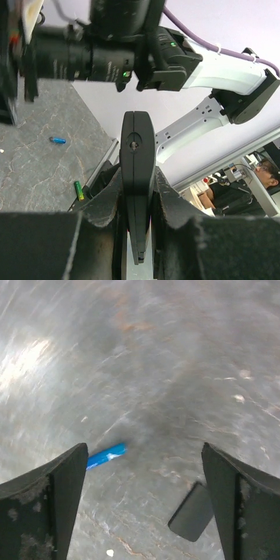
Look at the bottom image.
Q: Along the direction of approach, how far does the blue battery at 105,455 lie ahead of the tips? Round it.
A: Roughly 3 centimeters ahead of the tips.
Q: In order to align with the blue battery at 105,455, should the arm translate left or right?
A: The answer is left.
